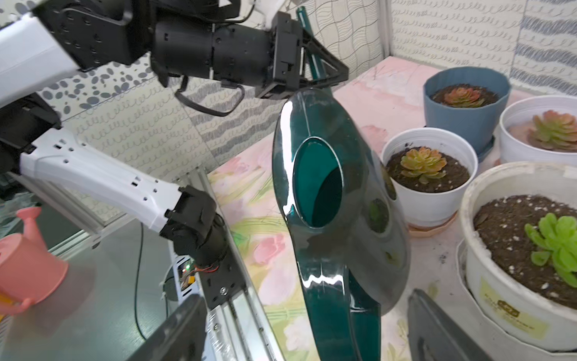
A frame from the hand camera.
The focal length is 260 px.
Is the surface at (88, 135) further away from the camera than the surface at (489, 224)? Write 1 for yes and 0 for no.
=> 1
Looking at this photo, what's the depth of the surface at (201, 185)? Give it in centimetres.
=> About 71.6 centimeters.
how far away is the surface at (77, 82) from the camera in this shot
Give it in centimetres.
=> About 54.8 centimeters.
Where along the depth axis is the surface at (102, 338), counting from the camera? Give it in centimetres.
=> About 51.2 centimeters.
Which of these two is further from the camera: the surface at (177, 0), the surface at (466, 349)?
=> The surface at (177, 0).
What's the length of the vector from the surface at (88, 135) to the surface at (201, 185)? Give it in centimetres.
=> About 26.6 centimeters.
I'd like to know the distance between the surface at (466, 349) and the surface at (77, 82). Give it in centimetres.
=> About 72.0 centimeters.
